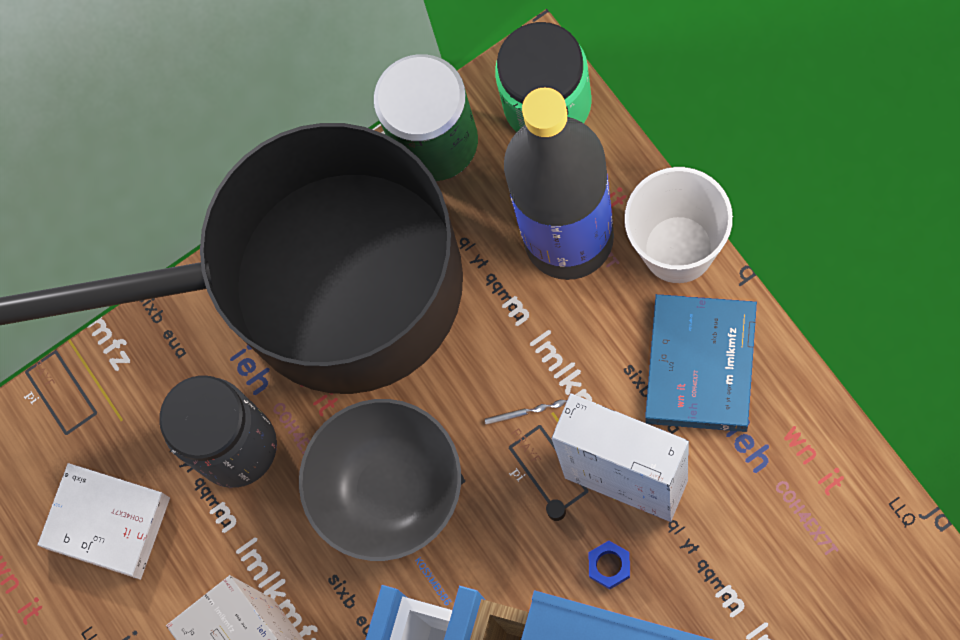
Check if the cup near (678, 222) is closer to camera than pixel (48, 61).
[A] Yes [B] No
A
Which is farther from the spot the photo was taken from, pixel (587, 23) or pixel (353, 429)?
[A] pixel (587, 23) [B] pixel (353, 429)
A
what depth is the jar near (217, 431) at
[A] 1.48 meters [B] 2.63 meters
A
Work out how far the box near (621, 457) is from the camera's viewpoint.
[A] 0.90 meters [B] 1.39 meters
B
